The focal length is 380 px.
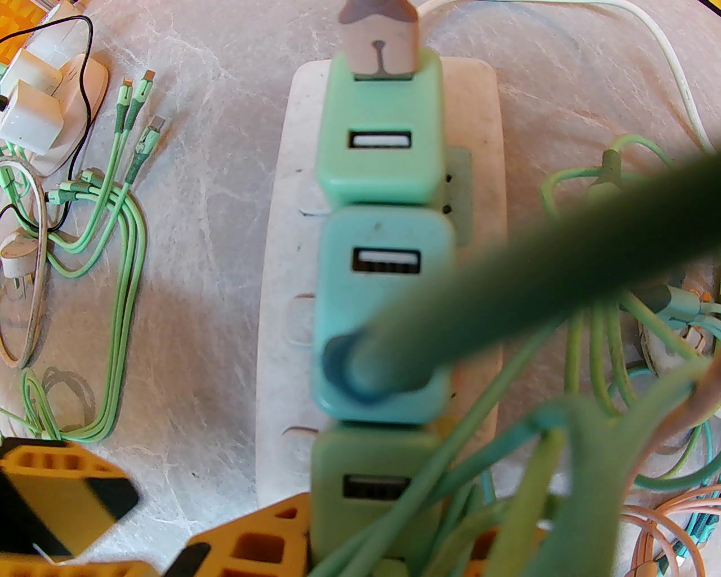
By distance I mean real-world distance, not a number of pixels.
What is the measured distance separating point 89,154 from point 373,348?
0.25 m

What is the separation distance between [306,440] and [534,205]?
126 millimetres

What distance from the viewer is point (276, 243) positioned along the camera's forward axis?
12.6cm

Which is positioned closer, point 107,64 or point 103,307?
point 103,307

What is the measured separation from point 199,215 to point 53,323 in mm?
140

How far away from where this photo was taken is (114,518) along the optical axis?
0.363 feet

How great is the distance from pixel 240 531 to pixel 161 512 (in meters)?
0.14

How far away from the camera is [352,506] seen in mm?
66

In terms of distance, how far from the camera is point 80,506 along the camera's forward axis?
101 millimetres

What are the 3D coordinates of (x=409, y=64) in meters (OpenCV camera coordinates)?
(0.010, -0.052, 0.067)

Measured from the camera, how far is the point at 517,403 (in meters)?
0.14

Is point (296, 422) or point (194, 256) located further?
point (194, 256)

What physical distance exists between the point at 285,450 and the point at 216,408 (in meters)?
0.06

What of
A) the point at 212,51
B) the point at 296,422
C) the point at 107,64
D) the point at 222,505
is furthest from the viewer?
the point at 107,64

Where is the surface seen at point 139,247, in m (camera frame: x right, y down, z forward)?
(-0.117, -0.032, 0.170)

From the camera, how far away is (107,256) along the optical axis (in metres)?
0.18

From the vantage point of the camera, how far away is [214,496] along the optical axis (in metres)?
0.16

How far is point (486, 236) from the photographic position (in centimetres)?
11.8

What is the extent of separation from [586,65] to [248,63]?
0.18 meters

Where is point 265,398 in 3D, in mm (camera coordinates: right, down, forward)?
(-33, 30, 123)

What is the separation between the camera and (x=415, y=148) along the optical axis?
7.3 centimetres

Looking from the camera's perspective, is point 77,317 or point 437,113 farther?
point 77,317

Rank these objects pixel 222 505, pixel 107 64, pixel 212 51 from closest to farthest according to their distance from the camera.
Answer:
1. pixel 222 505
2. pixel 212 51
3. pixel 107 64
